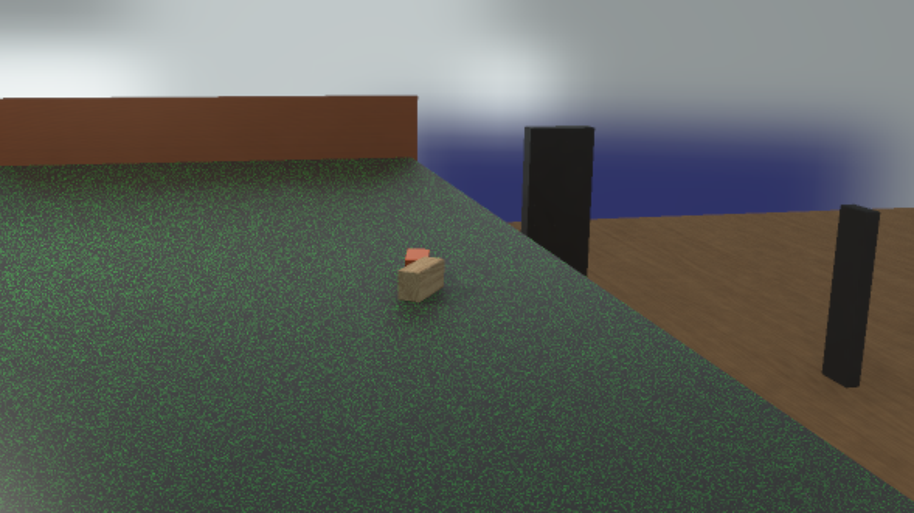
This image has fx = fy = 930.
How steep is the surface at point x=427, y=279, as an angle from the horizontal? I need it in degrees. 89 deg.
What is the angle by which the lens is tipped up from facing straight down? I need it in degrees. 76 deg.
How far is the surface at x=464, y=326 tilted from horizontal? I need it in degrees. 0 deg.
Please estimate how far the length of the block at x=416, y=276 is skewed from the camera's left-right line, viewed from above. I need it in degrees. 68 deg.
